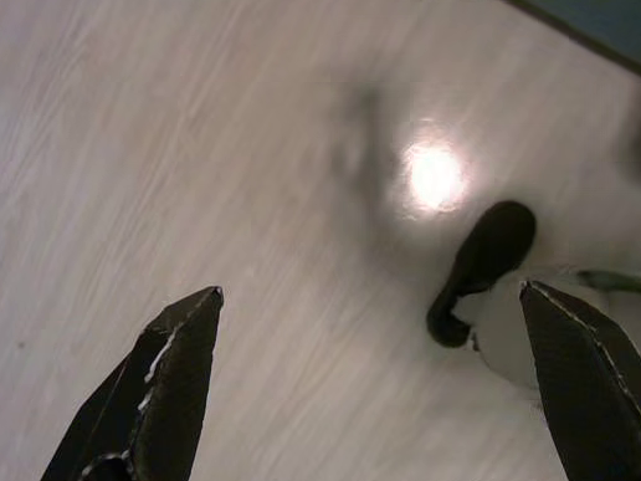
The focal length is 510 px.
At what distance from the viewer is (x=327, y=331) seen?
0.612m

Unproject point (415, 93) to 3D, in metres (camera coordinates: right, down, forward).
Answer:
(0.108, -0.168, 0.572)

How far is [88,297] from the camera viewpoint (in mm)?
639

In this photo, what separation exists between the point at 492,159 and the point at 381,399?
1.016ft

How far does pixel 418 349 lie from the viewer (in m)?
0.596

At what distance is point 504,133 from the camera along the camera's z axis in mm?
555

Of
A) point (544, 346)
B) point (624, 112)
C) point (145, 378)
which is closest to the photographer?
point (145, 378)

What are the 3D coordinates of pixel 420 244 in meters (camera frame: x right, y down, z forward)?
(0.115, 0.004, 0.586)

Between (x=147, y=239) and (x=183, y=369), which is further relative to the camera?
(x=147, y=239)

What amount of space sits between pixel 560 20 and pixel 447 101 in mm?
149

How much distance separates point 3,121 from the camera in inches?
24.55

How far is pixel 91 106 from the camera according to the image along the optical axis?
0.607 meters

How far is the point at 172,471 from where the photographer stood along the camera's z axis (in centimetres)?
8.2

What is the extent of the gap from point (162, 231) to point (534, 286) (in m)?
0.566

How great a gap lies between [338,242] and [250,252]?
0.106 metres

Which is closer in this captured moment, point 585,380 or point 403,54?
point 585,380

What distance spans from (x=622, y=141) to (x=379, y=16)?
0.305m

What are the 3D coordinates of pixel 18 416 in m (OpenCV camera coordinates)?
(-0.382, 0.222, 0.654)

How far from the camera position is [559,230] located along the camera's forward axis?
0.559 meters

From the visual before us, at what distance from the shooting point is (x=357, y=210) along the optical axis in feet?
1.959

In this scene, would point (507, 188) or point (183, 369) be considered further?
point (507, 188)

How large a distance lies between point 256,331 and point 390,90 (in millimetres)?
326

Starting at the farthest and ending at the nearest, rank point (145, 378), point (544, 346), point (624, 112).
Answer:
1. point (624, 112)
2. point (544, 346)
3. point (145, 378)
